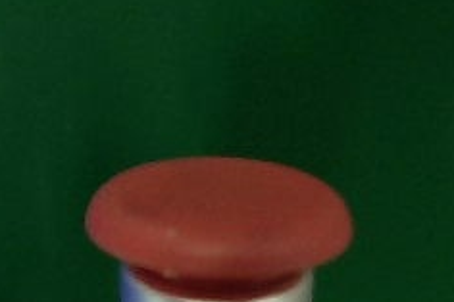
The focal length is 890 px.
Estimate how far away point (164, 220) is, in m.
0.117
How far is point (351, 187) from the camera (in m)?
0.233
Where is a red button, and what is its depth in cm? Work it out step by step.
Pixel: (208, 222)
Endpoints: (87, 225), (351, 225)
Apparent size = 351 − 87 = 264 px
Actual size ≈ 3.6 cm
Distance = focal length × actual size / apparent size = 890 × 3.6 / 264 = 12.1 cm
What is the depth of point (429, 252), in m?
0.236
